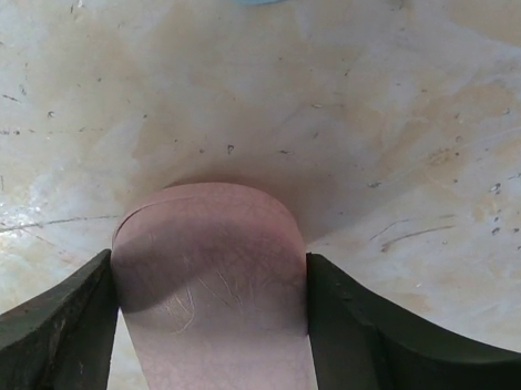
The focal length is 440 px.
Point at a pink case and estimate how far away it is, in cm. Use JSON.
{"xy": [213, 376], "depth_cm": 13.9}
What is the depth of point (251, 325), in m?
0.131
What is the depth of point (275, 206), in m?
0.131
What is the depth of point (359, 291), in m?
0.107
